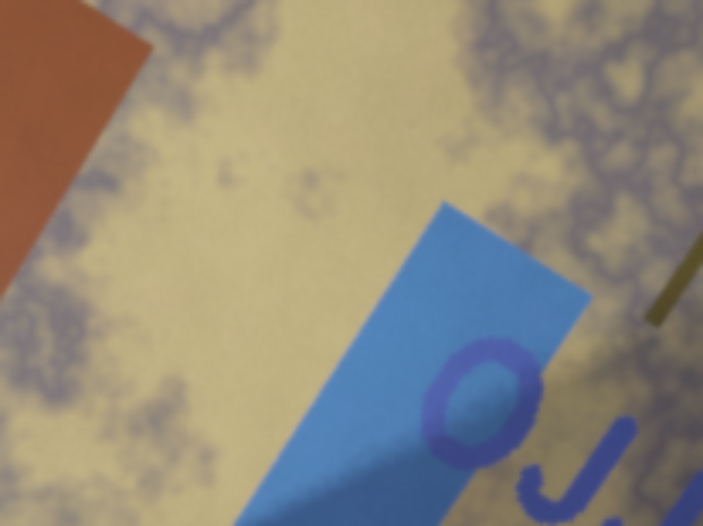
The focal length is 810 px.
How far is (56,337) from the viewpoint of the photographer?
10.6cm

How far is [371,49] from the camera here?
0.11 m

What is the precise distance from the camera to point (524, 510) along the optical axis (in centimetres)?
10.9

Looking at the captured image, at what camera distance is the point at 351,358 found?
10.9cm

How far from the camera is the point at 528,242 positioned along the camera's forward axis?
113mm

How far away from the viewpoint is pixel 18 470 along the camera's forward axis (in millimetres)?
103

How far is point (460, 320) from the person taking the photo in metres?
0.11
